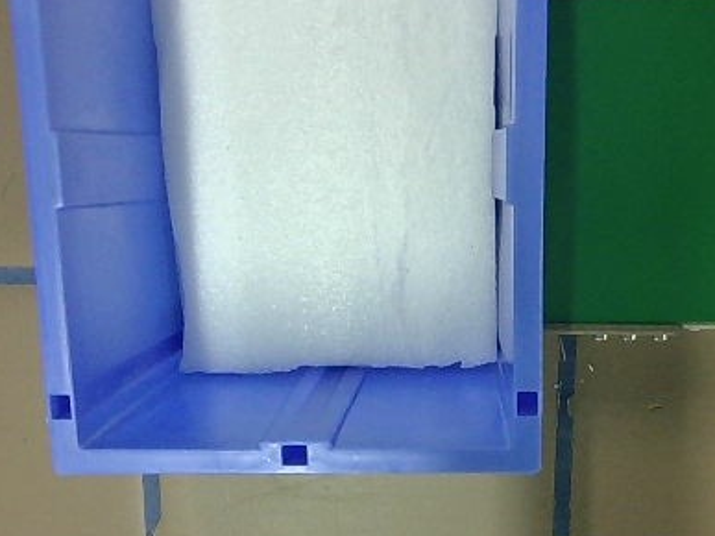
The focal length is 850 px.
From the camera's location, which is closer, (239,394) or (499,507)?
(239,394)

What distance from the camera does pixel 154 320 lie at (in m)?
0.42

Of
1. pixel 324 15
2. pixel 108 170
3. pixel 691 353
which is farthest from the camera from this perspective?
pixel 691 353

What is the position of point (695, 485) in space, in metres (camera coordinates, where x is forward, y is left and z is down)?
(0.466, -0.192, 0.124)

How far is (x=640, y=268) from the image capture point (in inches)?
15.02

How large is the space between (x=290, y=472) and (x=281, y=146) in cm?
16.2

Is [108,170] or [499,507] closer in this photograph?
[108,170]

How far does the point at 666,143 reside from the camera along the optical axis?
375 mm

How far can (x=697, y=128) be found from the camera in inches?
14.65

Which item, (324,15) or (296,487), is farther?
(296,487)

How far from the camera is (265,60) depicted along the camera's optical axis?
422mm

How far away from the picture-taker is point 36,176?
349 mm

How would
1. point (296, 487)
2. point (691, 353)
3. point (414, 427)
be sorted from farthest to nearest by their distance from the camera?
point (296, 487), point (691, 353), point (414, 427)

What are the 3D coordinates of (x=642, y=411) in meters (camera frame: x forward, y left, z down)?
(0.464, -0.159, 0.080)

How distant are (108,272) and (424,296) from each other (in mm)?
147

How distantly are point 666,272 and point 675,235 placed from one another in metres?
0.02

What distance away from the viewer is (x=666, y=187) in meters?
0.38

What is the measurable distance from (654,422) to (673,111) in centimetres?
18.3

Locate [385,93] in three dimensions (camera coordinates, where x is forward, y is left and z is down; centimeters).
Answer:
(41.7, -1.4, -8.4)

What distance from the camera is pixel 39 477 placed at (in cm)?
50.8

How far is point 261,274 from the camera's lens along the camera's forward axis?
17.09 inches

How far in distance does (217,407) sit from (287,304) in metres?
0.07

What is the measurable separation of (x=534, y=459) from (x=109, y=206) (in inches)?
8.40
